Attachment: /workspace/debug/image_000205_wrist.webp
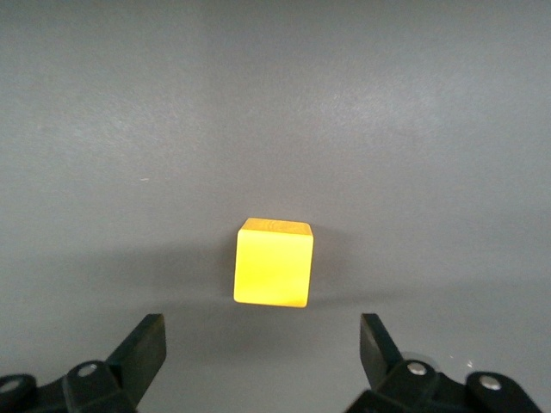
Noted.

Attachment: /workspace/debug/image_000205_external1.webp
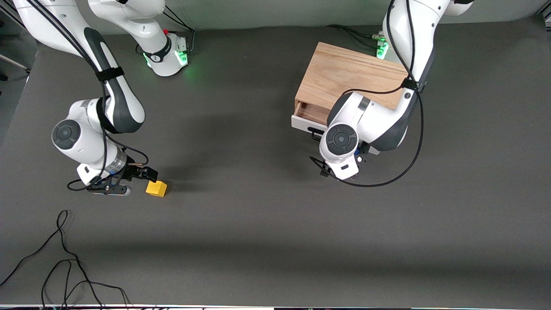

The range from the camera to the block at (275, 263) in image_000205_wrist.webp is 21.6 centimeters.
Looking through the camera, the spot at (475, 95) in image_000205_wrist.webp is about 25.3 centimeters away.
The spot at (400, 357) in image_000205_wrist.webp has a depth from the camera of 11.5 centimeters.
